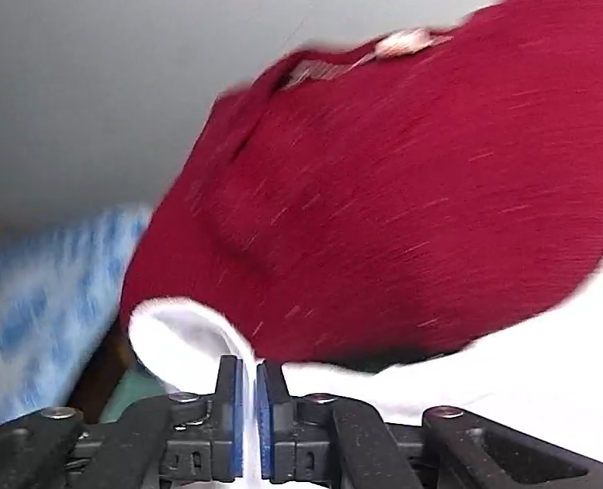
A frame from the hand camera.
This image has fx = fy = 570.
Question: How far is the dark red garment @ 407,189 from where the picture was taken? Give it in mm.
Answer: about 202 millimetres

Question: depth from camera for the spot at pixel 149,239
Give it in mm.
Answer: about 304 millimetres

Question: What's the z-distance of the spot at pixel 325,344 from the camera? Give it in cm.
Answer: about 22.1 centimetres

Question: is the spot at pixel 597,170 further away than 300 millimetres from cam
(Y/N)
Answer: N

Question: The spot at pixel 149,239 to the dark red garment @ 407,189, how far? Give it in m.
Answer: about 0.158 metres

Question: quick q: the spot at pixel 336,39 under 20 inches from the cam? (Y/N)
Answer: Y

